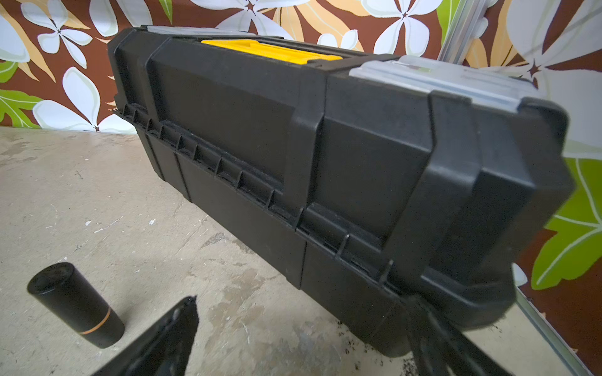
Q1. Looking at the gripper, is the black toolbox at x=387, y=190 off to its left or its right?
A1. Right.

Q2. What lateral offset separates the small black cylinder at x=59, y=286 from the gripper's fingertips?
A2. 14.2 centimeters to the left.

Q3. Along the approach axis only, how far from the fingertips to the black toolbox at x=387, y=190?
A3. 3.0 centimeters.

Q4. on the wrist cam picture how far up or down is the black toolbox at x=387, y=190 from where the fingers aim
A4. 4.1 centimeters up.

